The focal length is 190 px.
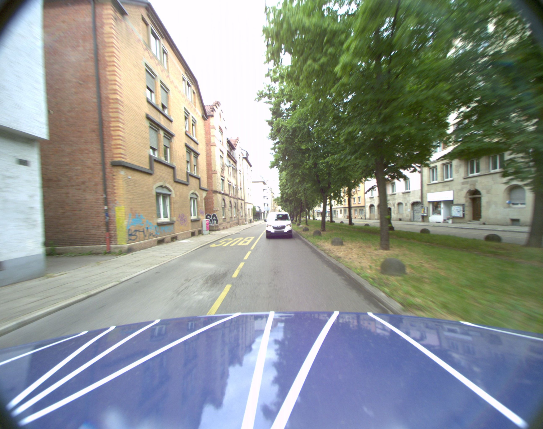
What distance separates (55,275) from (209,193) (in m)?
16.3

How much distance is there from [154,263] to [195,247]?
3.14 m

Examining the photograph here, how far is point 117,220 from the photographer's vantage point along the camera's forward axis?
8.26 metres

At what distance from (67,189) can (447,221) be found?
30625 millimetres

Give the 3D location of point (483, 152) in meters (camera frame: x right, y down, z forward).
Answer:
(5.01, -1.52, 4.52)

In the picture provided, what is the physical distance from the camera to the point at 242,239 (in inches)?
547

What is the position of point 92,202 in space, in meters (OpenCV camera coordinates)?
(-7.80, -0.63, 8.26)

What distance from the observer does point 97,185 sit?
8.22 metres

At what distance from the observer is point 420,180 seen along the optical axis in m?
24.0

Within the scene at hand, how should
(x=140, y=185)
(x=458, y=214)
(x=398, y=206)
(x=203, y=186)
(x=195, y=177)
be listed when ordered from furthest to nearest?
1. (x=398, y=206)
2. (x=458, y=214)
3. (x=203, y=186)
4. (x=195, y=177)
5. (x=140, y=185)

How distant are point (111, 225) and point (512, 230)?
23.7 metres

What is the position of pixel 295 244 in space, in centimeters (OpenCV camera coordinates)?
(133, 157, 1094)

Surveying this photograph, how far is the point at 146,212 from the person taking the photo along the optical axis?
9.85 metres

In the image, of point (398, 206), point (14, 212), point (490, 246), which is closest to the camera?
point (14, 212)

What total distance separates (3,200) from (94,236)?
4.10m

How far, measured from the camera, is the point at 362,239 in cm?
992

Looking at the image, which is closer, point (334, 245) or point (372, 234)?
point (334, 245)

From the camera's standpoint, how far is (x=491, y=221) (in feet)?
53.6

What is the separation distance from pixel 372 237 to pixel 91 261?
1405cm

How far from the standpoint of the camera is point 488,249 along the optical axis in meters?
6.52

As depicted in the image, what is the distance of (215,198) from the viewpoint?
21669mm

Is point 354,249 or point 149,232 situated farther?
point 149,232
